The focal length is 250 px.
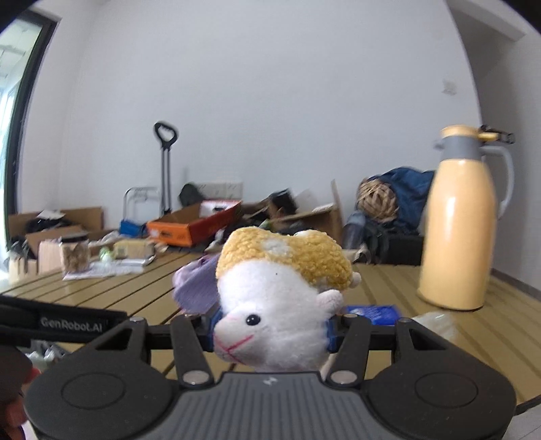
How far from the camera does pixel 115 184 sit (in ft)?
4.508

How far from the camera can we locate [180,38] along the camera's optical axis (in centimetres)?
115.2

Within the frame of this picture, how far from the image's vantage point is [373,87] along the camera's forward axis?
1068 millimetres

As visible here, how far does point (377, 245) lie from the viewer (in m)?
0.651

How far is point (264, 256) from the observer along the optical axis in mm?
139

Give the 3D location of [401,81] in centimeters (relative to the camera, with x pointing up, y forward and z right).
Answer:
(89.0, 103.2, 70.8)

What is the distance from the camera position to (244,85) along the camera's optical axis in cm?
117.1

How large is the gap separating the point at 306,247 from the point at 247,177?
1.159 meters

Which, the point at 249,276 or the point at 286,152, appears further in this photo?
the point at 286,152

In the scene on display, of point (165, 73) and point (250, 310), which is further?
point (165, 73)

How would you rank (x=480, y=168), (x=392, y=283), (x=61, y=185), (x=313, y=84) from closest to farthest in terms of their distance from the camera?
(x=480, y=168)
(x=392, y=283)
(x=313, y=84)
(x=61, y=185)

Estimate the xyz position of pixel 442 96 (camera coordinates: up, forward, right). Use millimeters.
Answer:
(836, 999, 965)

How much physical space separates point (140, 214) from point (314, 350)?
1533 millimetres

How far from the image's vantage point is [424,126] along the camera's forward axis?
1051mm

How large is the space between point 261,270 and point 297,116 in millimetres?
1235

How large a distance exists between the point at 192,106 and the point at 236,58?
38.4 centimetres

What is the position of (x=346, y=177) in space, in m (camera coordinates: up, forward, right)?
(0.324, 1.164, 0.363)

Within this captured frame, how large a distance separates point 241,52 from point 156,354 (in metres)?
1.515

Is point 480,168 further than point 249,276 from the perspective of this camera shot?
Yes

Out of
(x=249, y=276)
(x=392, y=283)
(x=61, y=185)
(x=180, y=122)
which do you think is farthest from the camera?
(x=61, y=185)

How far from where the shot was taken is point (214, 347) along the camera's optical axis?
9.6cm

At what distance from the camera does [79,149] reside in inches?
54.22

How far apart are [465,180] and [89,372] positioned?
470 mm
